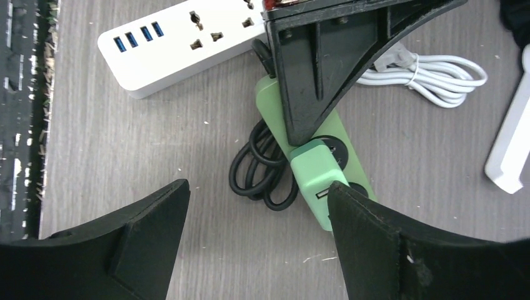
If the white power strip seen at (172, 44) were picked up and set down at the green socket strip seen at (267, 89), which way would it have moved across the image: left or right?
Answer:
right
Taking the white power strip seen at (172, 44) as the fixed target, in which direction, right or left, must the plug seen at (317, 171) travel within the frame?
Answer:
left
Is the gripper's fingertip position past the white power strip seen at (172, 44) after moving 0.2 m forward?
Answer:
yes
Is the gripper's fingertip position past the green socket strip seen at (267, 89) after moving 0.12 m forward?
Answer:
yes
